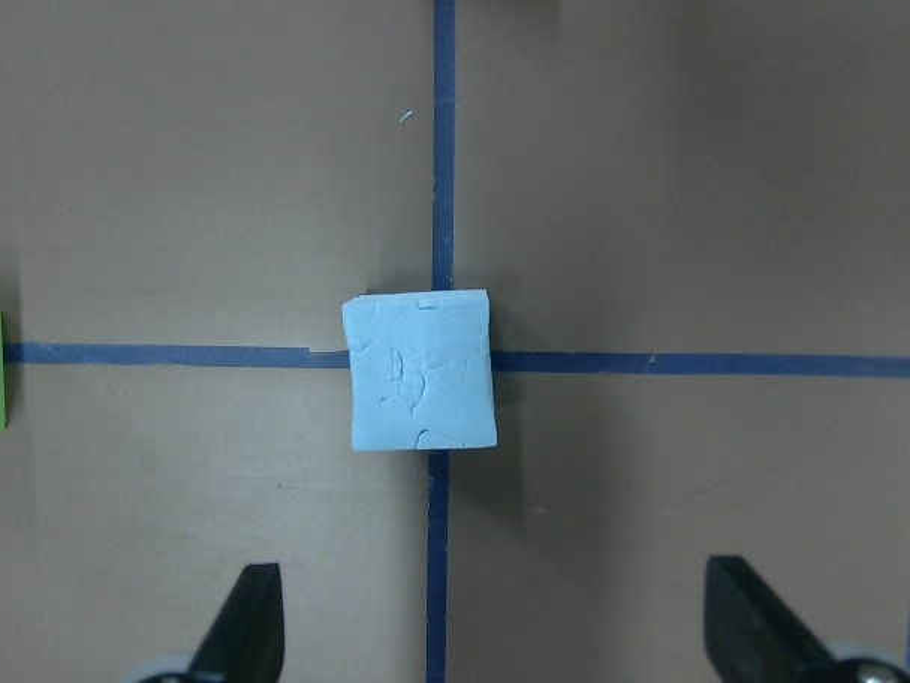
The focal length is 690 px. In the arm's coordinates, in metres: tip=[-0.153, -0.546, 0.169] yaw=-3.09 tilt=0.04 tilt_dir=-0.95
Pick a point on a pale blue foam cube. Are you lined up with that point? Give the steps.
Pale blue foam cube: pixel (422, 394)
Going straight down, the gripper lands at: (475, 448)
Gap right in the picture ≈ -0.021 m
Gap up in the picture ≈ 0.021 m
Picture right, in the arm's axes = (cos(yaw), sin(yaw)) = (cos(-3.09), sin(-3.09)) = (-0.999, -0.052)
Picture up, in the arm's axes = (-sin(yaw), cos(yaw)) = (0.052, -0.999)
Move = gap right × picture right + gap up × picture up = -0.021 × (-0.999, -0.052) + 0.021 × (0.052, -0.999) = (0.022, -0.020) m
Goal = tip + move = (-0.153, -0.546) + (0.022, -0.020) = (-0.131, -0.566) m
Distance to move = √(0.022² + (-0.020)²) = 0.030 m
Lined up (within 0.02 m)? 0.030 ≥ 0.02, so no
